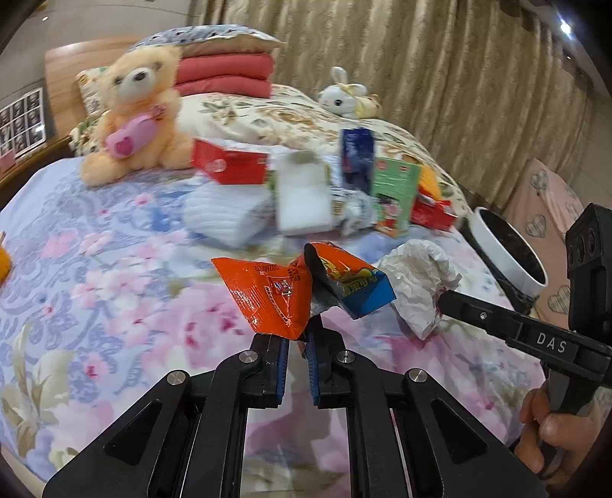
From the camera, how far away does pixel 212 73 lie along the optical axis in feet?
2.100

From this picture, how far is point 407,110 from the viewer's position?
125.2cm

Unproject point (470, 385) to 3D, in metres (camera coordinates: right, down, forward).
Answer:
(0.146, 0.111, 0.131)

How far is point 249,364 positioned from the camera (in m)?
0.076

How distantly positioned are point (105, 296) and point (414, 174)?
1.036 feet

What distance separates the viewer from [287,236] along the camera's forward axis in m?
0.234

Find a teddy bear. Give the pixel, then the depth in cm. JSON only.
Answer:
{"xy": [133, 111], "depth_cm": 22.4}

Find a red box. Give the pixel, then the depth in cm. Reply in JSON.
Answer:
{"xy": [229, 165], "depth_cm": 18.4}

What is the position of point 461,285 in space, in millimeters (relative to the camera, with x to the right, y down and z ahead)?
(195, 39, 223)

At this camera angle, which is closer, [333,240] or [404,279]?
[404,279]

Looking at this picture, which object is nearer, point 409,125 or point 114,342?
point 114,342

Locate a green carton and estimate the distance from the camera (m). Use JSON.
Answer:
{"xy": [394, 191], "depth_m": 0.236}

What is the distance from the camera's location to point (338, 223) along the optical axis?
0.772 ft

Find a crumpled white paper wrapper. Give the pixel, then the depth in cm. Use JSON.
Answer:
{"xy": [417, 272], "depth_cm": 14.4}

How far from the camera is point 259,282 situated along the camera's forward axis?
0.332 feet

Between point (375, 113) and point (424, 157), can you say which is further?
point (375, 113)

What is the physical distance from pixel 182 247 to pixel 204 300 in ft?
0.204

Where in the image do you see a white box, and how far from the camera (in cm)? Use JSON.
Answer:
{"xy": [301, 195], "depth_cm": 21.1}

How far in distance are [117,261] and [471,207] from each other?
211.2cm

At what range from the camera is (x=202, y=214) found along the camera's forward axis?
0.595 ft

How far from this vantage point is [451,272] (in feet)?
0.449

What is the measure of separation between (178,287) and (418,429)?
17.4 centimetres

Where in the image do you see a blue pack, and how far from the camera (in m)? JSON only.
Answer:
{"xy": [358, 158], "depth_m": 0.256}
